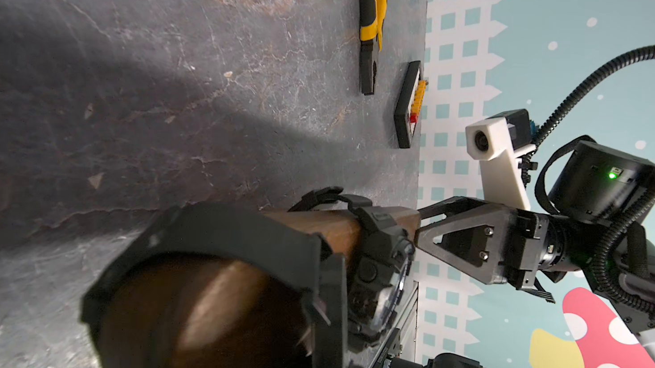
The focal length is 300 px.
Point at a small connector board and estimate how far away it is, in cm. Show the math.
Position in the image: (409, 102)
Opposite edges: (402, 148), (417, 60)
Apparent size = sqrt((417 - 402)^2 + (148 - 60)^2) = 89 px
True size: about 15.5 cm
Distance = focal length * true size / apparent size = 300 * 15.5 / 89 = 52.2 cm
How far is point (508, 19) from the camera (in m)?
0.62
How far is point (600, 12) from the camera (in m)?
0.56
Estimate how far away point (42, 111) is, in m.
0.10
